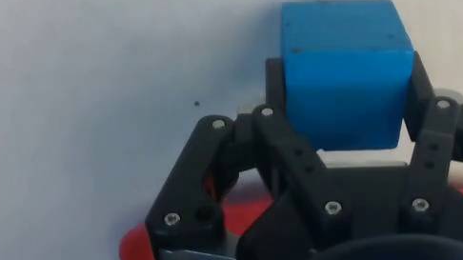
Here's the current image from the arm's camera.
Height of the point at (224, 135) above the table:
11.9 centimetres.
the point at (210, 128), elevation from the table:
11.4 centimetres.
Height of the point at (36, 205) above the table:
0.0 centimetres.
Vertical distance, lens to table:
27.0 centimetres.
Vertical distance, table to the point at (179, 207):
15.3 centimetres.
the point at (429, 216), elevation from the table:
17.4 centimetres.
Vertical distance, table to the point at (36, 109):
0.0 centimetres.
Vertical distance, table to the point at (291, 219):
16.4 centimetres.
